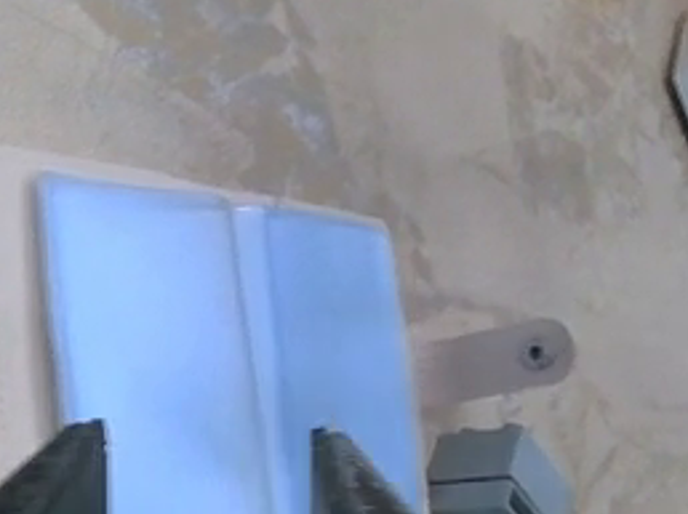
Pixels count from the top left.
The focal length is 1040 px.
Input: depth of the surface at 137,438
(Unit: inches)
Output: 9.3in.
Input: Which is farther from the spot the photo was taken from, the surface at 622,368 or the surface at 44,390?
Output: The surface at 622,368.
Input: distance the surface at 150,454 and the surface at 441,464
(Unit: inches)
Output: 5.0in.
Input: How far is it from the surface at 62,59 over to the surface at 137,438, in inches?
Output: 3.7in.
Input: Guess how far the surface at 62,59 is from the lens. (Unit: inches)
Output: 9.9in.
